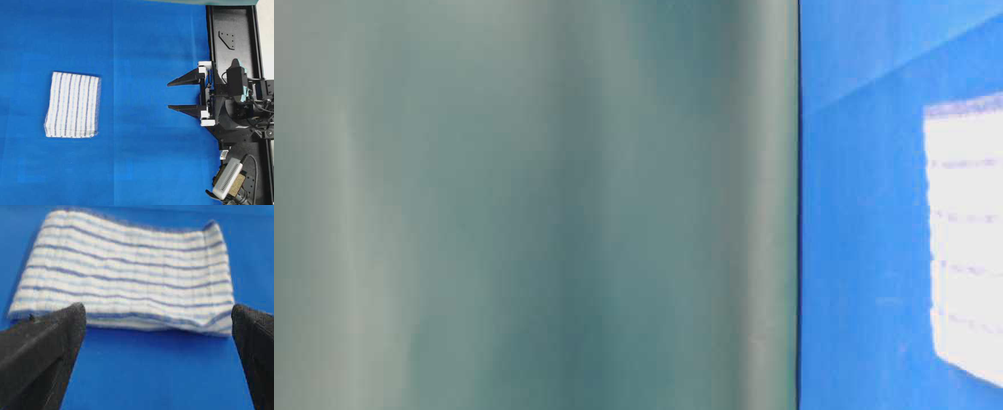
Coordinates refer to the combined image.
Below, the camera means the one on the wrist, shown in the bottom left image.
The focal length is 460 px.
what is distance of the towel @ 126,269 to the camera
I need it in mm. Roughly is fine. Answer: about 427 millimeters
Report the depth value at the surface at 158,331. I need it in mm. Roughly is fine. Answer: about 387 millimeters
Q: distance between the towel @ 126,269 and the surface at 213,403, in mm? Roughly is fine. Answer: about 152 millimeters
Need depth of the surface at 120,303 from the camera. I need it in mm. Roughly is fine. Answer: about 388 millimeters
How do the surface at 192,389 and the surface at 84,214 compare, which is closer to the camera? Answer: the surface at 192,389
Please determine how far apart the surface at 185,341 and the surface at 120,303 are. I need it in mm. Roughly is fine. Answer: about 62 millimeters
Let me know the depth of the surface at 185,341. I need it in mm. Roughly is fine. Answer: about 381 millimeters
